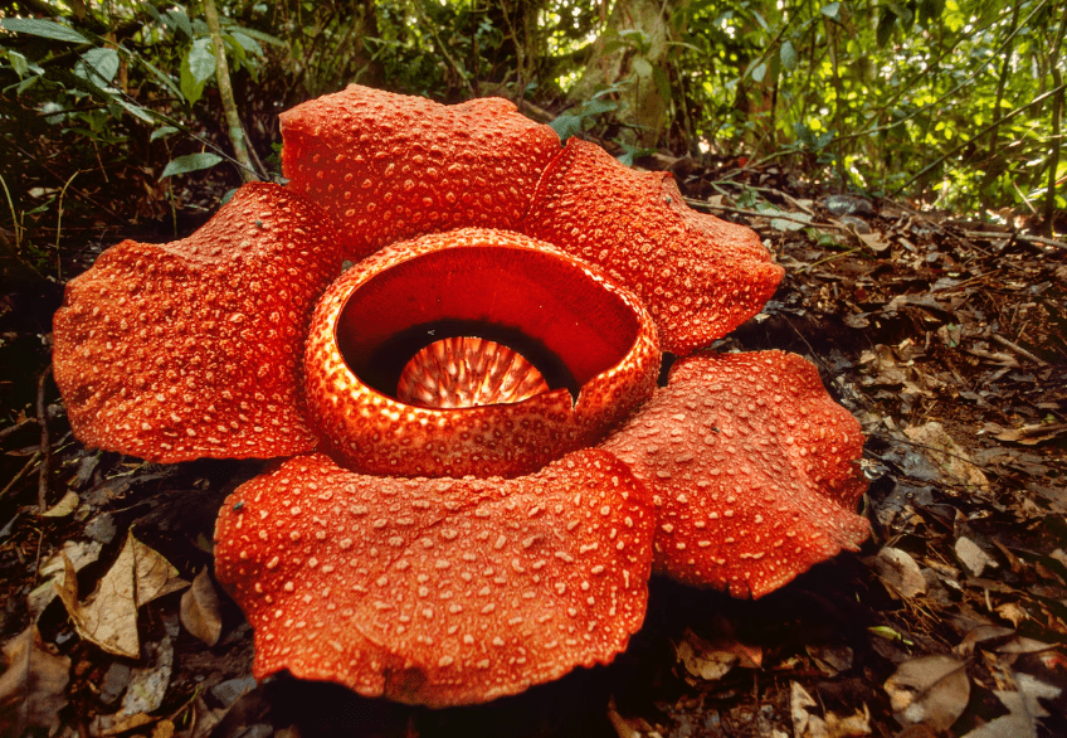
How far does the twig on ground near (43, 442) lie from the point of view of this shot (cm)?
58
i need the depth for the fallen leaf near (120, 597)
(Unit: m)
0.52
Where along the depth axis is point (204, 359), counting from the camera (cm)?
50
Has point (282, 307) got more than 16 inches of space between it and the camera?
Yep.
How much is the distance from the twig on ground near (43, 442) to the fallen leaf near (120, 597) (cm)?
17
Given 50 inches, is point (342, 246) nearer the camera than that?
Yep.
